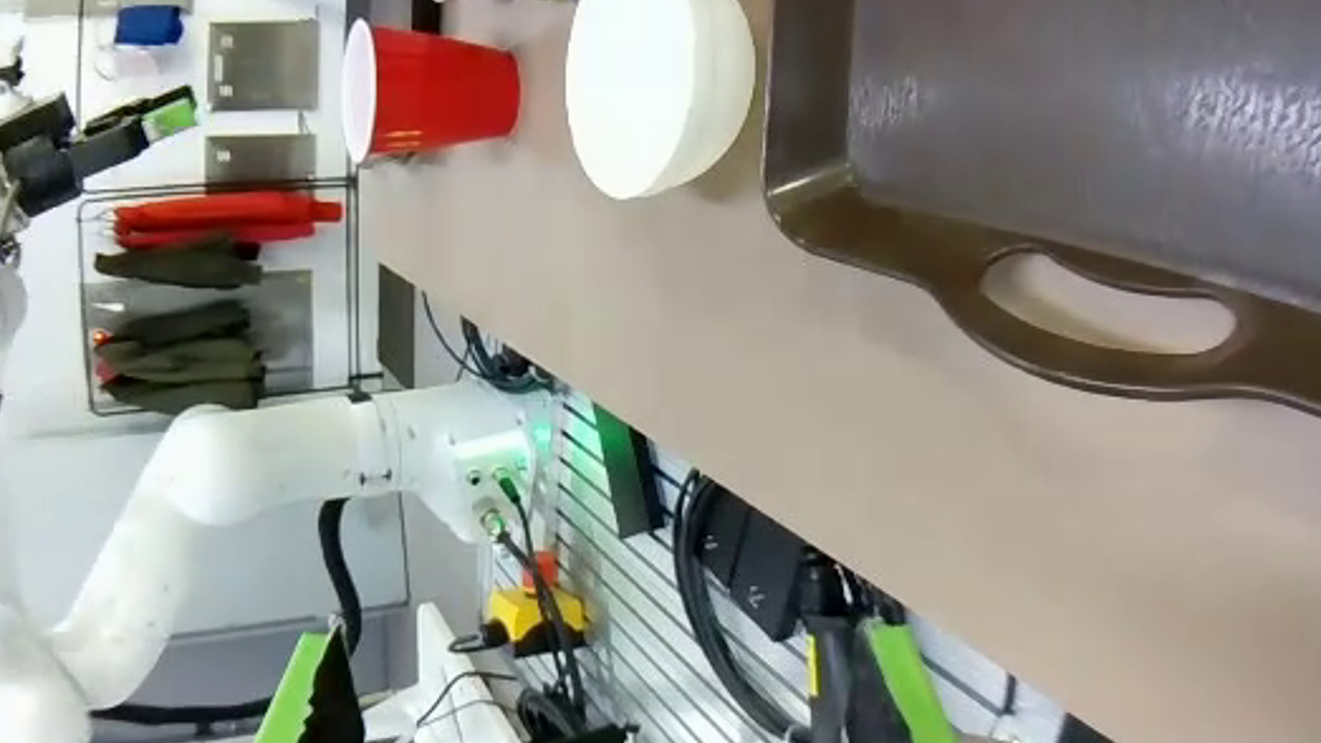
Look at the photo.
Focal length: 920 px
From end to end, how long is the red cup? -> Around 12.2 centimetres long.
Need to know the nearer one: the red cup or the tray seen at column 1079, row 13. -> It's the tray.
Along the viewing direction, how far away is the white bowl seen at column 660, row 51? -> Looks like 35.0 centimetres.
